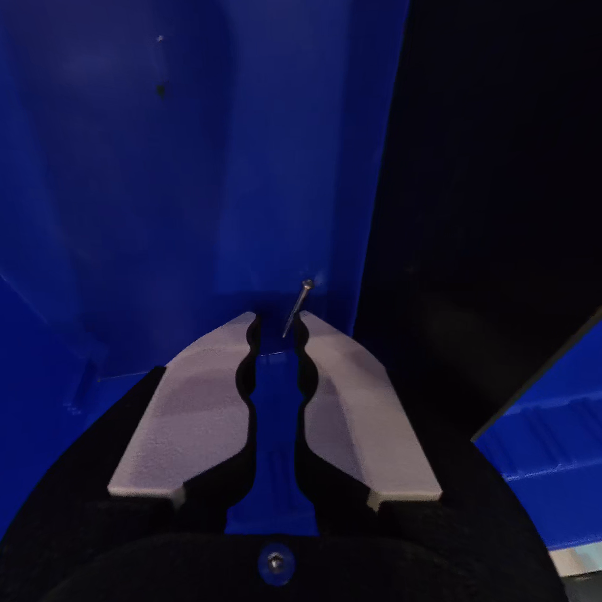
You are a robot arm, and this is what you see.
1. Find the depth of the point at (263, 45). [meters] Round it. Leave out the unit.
0.08
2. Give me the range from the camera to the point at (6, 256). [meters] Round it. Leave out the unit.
0.10
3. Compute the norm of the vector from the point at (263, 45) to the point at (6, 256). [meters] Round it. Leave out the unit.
0.10
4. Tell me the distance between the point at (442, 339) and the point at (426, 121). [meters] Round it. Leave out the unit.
0.05
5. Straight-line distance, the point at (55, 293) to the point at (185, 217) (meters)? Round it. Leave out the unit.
0.06
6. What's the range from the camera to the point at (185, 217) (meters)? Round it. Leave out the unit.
0.11
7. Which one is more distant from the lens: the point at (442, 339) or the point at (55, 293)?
point at (55, 293)
